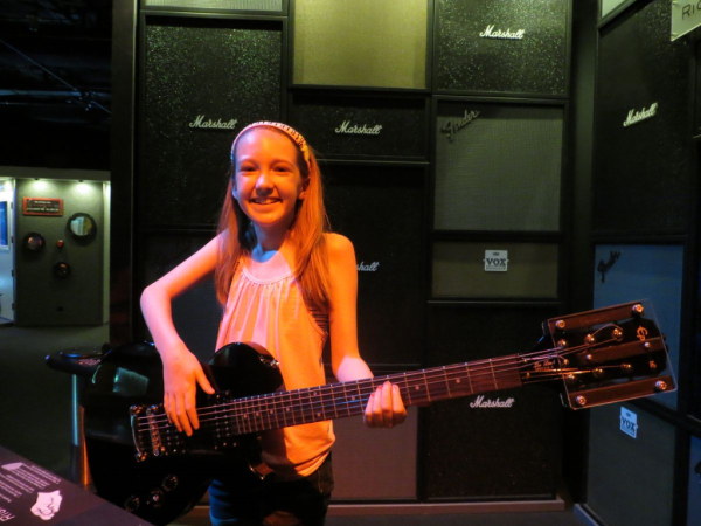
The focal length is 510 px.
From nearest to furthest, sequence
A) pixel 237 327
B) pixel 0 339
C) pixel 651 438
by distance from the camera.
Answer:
pixel 237 327
pixel 651 438
pixel 0 339

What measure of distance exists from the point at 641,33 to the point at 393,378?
182 cm

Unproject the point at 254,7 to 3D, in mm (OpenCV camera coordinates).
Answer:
(-449, -1189, 2375)

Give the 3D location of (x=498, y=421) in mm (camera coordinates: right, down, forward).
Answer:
(737, 790, 2545)

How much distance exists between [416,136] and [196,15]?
45.7 inches

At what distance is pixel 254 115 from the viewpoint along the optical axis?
241cm

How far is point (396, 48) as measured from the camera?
2.46 metres

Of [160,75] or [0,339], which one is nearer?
[160,75]

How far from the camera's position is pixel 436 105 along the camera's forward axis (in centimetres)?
246

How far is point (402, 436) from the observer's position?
8.34 feet

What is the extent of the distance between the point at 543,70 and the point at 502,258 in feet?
3.08

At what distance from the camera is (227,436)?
1.15m

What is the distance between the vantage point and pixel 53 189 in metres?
8.36

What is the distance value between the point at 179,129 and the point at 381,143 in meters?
0.96

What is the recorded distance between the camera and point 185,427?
1.15 metres

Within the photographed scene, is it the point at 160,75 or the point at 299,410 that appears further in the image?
the point at 160,75

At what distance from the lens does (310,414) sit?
1137 millimetres

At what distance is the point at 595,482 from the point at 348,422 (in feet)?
3.89

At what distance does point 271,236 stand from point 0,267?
9235mm

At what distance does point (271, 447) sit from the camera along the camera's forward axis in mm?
1176

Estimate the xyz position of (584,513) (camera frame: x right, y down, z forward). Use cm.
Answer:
(112, 120, 244)

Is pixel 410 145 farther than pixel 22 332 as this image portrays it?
No

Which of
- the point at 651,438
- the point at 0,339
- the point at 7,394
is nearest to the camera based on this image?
the point at 651,438
